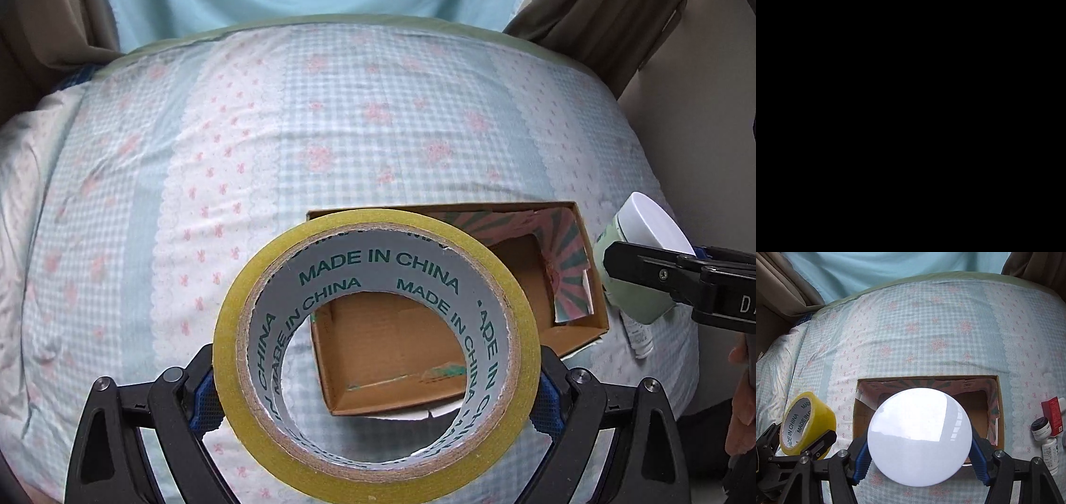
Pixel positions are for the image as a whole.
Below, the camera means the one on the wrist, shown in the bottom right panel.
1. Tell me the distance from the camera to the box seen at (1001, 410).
8.8 inches.
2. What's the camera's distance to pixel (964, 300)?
17.2 inches.
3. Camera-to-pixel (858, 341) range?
20.0 inches.
